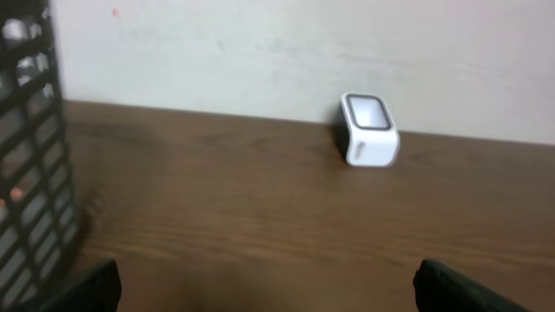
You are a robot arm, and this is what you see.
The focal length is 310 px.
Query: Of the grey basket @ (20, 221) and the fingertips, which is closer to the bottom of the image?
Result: the fingertips
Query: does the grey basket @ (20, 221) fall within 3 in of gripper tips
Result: no
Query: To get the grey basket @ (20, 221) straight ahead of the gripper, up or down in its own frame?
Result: down
